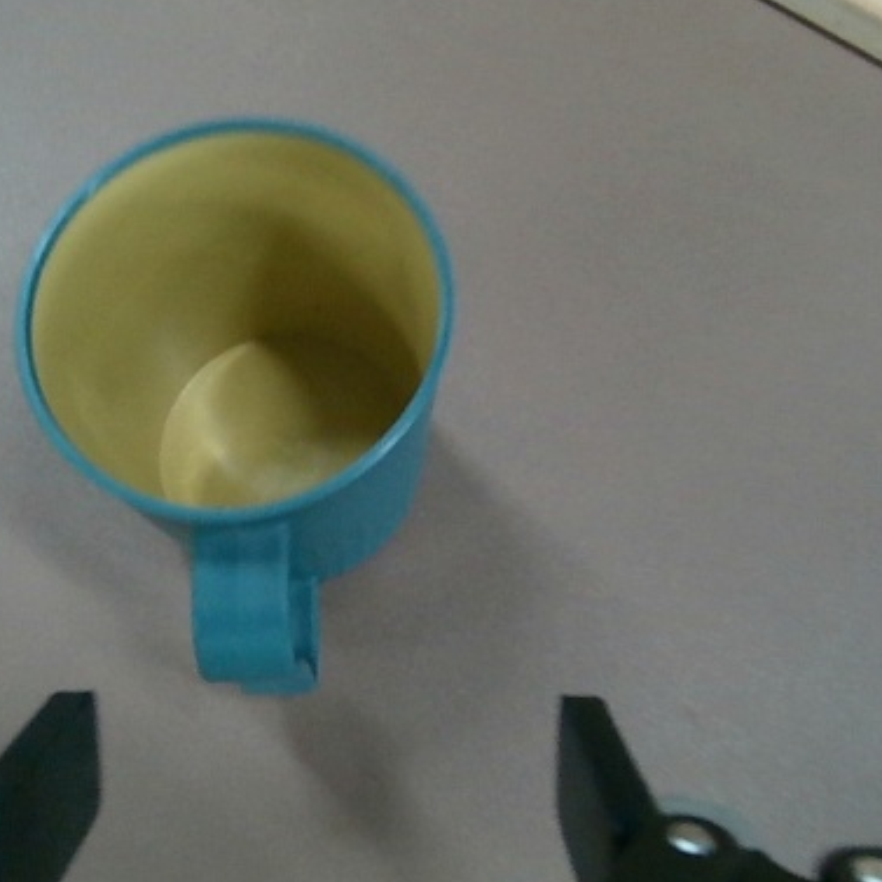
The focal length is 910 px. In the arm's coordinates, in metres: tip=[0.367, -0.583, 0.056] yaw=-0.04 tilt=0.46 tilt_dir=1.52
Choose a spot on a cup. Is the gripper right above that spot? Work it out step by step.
Cup: at (239, 300)
Spot straight below the gripper: (344, 761)
Gap right in the picture ≈ -0.027 m
Gap up in the picture ≈ 0.114 m
Picture right, in the arm's axes = (cos(yaw), sin(yaw)) = (cos(-0.04), sin(-0.04)) = (0.999, -0.040)
Picture up, in the arm's axes = (-sin(yaw), cos(yaw)) = (0.040, 0.999)
Move = gap right × picture right + gap up × picture up = -0.027 × (0.999, -0.040) + 0.114 × (0.040, 0.999) = (-0.022, 0.115) m
Target = tip + move = (0.367, -0.583) + (-0.022, 0.115) = (0.345, -0.468) m
Length of the move = √((-0.022)² + 0.115²) = 0.117 m
Lined up (within 0.02 m)? 0.117 ≥ 0.02, so no
